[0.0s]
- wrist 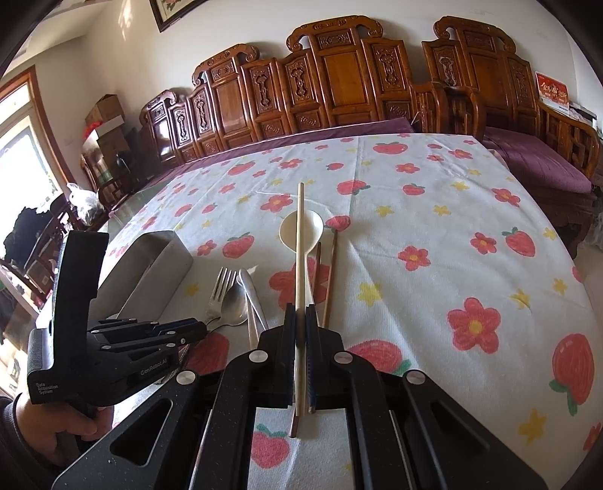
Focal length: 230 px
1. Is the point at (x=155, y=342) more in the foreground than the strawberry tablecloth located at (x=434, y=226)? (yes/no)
yes
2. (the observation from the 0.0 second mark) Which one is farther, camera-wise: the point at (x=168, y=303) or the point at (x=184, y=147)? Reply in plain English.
Of the point at (x=168, y=303) and the point at (x=184, y=147), the more remote from the camera is the point at (x=184, y=147).
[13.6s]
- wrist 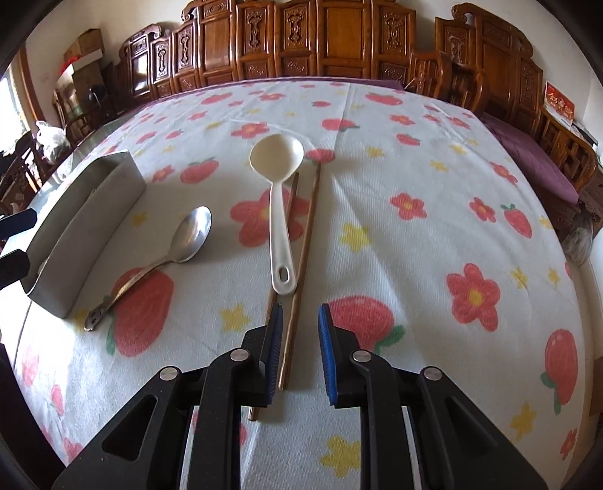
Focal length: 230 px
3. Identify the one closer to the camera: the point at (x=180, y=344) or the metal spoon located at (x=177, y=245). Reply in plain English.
Of the two, the point at (x=180, y=344) and the metal spoon located at (x=177, y=245), the one nearest the camera is the point at (x=180, y=344).
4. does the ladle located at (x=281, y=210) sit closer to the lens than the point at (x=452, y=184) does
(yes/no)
yes
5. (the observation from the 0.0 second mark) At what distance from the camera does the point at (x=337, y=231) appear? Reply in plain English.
Judging by eye, the point at (x=337, y=231) is 28.7 cm from the camera.
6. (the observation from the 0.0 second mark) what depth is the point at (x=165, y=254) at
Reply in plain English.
The point at (x=165, y=254) is at a depth of 27.0 cm.
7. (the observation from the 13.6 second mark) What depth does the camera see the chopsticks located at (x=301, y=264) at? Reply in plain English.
The chopsticks located at (x=301, y=264) have a depth from the camera of 16.2 cm.
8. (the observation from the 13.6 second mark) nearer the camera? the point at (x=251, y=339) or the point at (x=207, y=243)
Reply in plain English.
Measured from the camera, the closer of the point at (x=251, y=339) and the point at (x=207, y=243) is the point at (x=251, y=339).
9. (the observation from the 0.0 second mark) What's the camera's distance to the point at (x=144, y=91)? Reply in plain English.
The point at (x=144, y=91) appears at a camera distance of 123.9 cm.
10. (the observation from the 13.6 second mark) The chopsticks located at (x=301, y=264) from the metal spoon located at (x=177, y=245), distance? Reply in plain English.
The chopsticks located at (x=301, y=264) and the metal spoon located at (x=177, y=245) sit about 10.7 cm from each other.
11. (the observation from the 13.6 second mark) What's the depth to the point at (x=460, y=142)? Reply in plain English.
The camera's distance to the point at (x=460, y=142) comes out to 27.0 cm.
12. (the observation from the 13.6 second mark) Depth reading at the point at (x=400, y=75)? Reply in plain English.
In camera coordinates, the point at (x=400, y=75) has a depth of 78.4 cm.
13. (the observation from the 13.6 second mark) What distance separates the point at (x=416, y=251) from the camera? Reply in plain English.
The range from the camera to the point at (x=416, y=251) is 16.3 cm.
